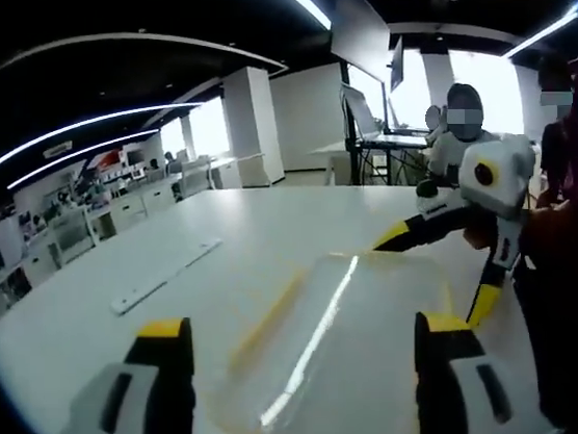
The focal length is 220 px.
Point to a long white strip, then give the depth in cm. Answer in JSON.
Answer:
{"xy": [161, 274], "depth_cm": 39.4}

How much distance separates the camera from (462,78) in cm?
270.3

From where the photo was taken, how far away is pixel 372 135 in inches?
33.56

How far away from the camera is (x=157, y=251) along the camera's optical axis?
507mm

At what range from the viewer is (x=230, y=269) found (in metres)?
0.39

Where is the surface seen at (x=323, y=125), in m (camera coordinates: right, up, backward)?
(0.747, 2.008, -4.466)

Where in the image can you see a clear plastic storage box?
(327,343)

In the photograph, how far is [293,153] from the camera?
497.7 cm

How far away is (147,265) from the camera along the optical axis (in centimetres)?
43.8

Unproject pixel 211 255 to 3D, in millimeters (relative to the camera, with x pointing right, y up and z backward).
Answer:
(-168, -83, -448)

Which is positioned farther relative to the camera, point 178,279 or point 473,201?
point 178,279

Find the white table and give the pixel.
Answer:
(89,331)

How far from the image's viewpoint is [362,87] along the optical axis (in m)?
3.82

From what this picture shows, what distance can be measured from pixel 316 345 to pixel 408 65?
196.64 inches

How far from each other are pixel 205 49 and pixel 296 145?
296.2cm

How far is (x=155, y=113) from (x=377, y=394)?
283.52 inches

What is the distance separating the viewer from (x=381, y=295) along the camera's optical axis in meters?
0.26

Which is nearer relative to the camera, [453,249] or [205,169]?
[453,249]

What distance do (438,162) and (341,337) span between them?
1.06 metres

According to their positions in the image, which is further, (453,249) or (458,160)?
(458,160)
